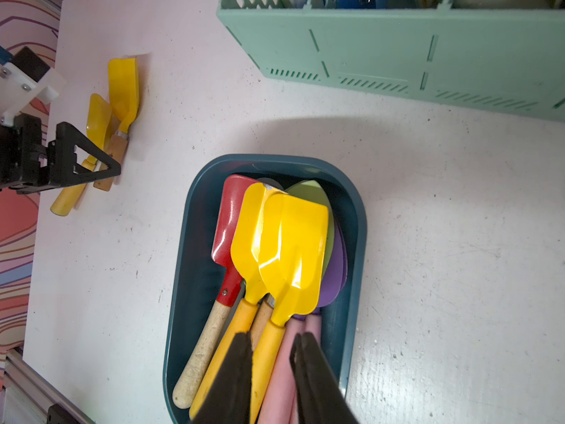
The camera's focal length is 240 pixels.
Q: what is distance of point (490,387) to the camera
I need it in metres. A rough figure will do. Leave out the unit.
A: 0.18
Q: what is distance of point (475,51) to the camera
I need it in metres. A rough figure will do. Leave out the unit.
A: 0.14
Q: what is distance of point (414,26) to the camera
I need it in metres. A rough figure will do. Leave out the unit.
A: 0.14
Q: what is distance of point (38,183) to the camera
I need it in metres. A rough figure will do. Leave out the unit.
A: 0.25
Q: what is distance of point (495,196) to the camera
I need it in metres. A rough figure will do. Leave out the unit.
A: 0.19
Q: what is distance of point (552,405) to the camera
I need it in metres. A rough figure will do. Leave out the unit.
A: 0.17
